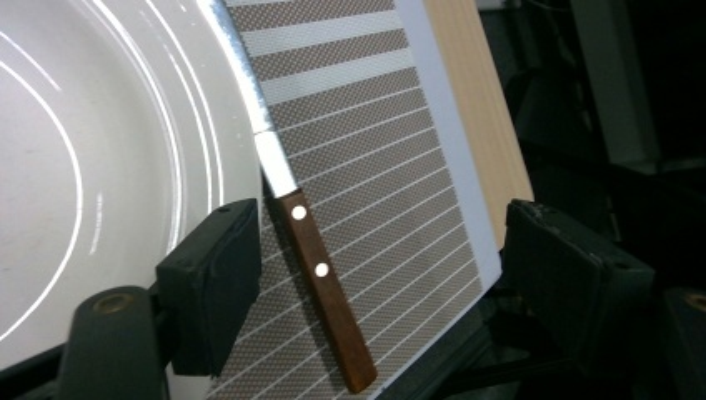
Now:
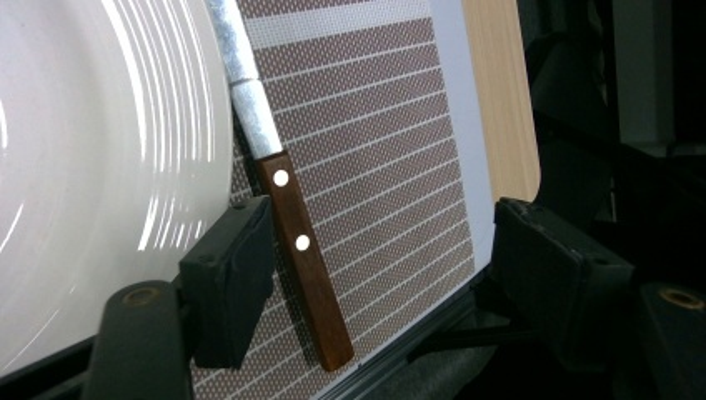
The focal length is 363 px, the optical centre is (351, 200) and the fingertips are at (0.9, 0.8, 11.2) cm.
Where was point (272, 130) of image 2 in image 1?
[287, 172]
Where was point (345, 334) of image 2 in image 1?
[367, 355]
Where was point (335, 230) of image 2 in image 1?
[349, 258]
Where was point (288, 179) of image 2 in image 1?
[305, 213]
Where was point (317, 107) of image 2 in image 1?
[324, 150]
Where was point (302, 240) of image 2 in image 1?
[321, 268]
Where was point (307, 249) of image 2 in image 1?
[325, 275]
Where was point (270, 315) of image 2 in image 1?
[296, 342]
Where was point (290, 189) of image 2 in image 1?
[307, 222]
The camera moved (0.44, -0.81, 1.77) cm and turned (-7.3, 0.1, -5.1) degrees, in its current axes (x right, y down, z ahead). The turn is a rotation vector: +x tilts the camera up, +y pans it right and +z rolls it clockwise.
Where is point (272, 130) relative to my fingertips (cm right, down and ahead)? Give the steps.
Same point in image 1: (287, 172)
Lens distortion: small
Without the rotation = (287, 172) rotated by (7.3, -0.1, 5.1) degrees = (290, 119)
Parallax in x = 290 - 272 = 18 px
Pixels from centre = 290 - 351 = -61 px
Depth = (focal length * move right - pixels from centre * move ahead) / parallax = (363 * 0.44 - (-61) * 1.77) / 18 = (159.72 - (-107.97)) / 18 = 267.69 / 18 = 14.9 cm
Right of the camera = (x - centre x) * depth / focal length = (272 - 351) * 14.9 / 363 = -3.2 cm
Down from the camera = (y - centre y) * depth / focal length = (130 - 200) * 14.9 / 363 = -2.9 cm
Offset = (right, down, depth) - fingertips = (-3.2, -2.9, 14.9) - (0.9, 0.8, 11.2) = (-4.1, -3.7, 3.7) cm
Would the fingertips close on that exact spot? no
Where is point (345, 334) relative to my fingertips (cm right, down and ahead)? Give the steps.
Same point in image 1: (367, 355)
Lens distortion: small
Without the rotation = (367, 355) rotated by (7.3, -0.1, 5.1) degrees = (354, 304)
Parallax in y = 304 - 334 = -30 px
Pixels from centre = 304 - 200 = 104 px
Depth = (focal length * move down - pixels from centre * move ahead) / parallax = (363 * (-0.81) - 104 * 1.77) / (-30) = (-294.03 - 184.08) / (-30) = -478.11 / (-30) = 15.9 cm
Right of the camera = (x - centre x) * depth / focal length = (345 - 351) * 15.9 / 363 = -0.3 cm
Down from the camera = (y - centre y) * depth / focal length = (334 - 200) * 15.9 / 363 = 5.9 cm
Offset = (right, down, depth) - fingertips = (-0.3, 5.9, 15.9) - (0.9, 0.8, 11.2) = (-1.2, 5.1, 4.7) cm
Would the fingertips close on that exact spot? no
